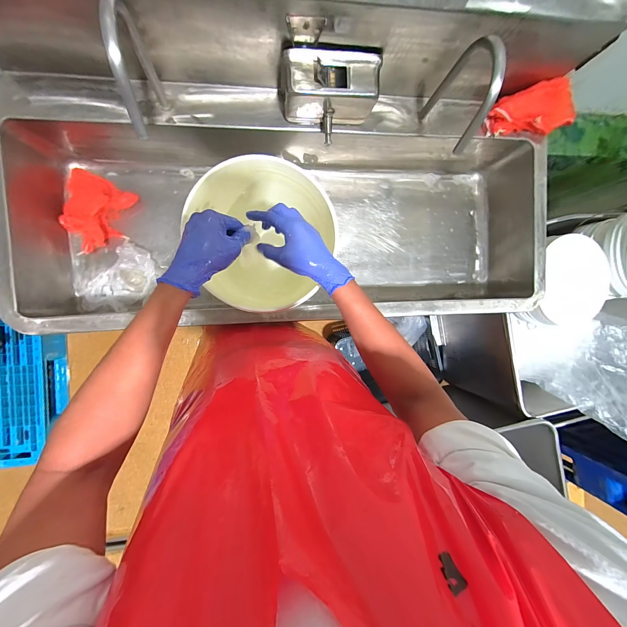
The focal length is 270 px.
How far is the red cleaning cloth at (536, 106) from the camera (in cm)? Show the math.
Endpoints: (485, 122), (573, 101)
Real size ≈ 22.6 cm
Size in the image = sqrt((573 - 485)^2 + (122 - 101)^2) = 90 px
Depth = focal length * real size / size in the image = 270 * 22.6 / 90 = 67.8 cm
